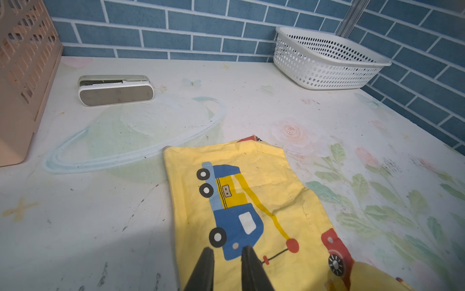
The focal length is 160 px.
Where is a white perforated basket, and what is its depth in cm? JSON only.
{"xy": [322, 60], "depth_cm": 39.3}
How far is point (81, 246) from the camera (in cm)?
14.7
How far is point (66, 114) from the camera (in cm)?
24.0
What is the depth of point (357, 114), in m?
0.427
